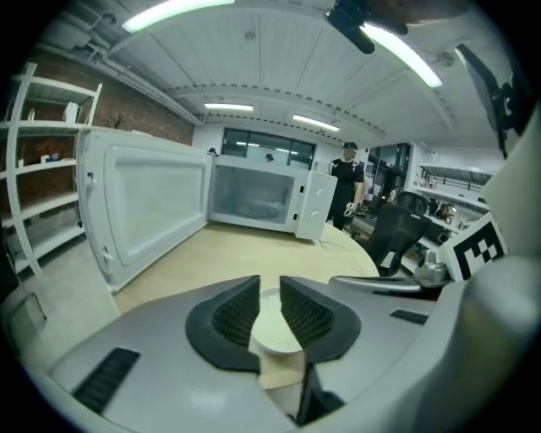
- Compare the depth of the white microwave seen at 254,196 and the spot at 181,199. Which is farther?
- That's the white microwave seen at 254,196.
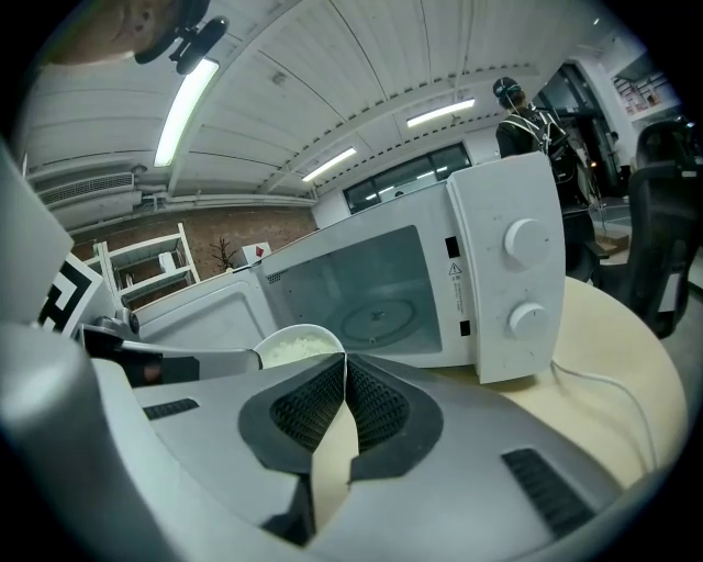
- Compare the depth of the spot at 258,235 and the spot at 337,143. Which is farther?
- That's the spot at 258,235.
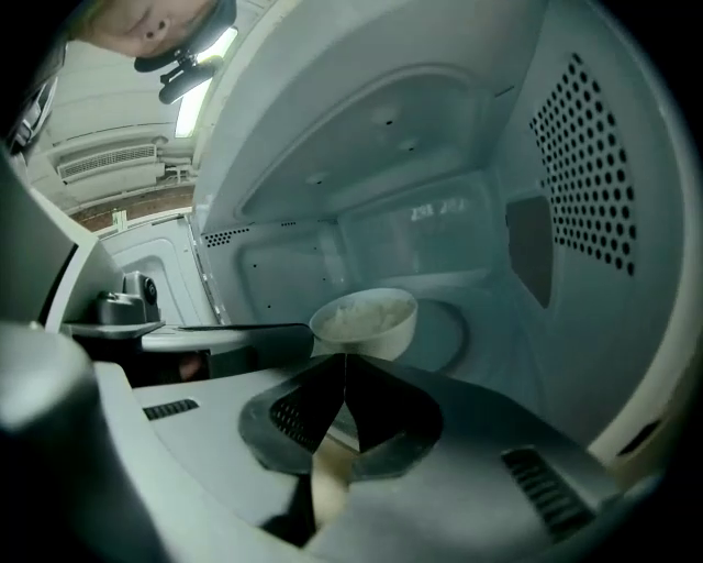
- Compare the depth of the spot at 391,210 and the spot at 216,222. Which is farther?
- That's the spot at 391,210.
